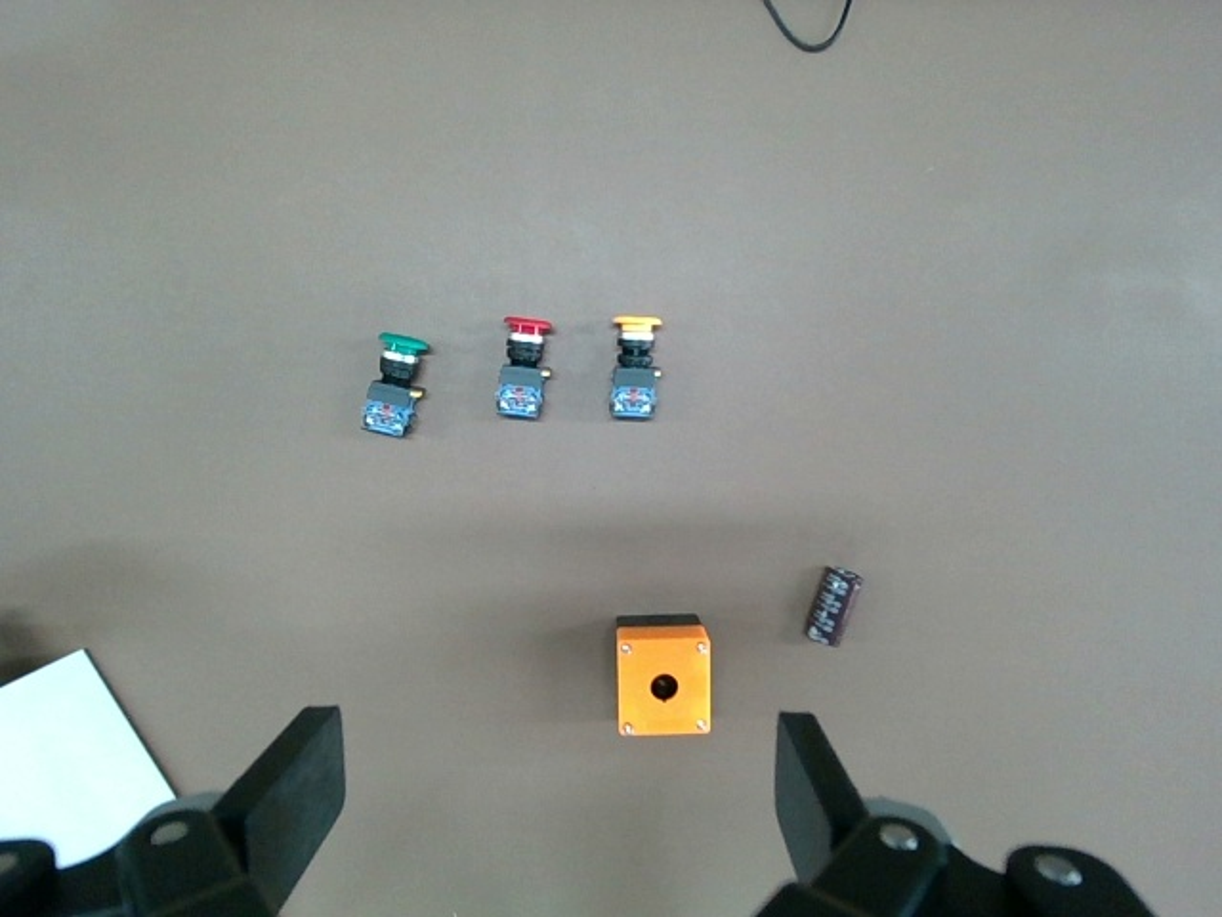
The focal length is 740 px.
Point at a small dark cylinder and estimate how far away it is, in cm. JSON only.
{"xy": [831, 604], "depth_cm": 61.2}
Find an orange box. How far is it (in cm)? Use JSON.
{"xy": [663, 673], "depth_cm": 57.6}
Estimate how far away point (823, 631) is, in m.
0.615
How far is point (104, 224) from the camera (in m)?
0.588
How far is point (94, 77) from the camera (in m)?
0.575
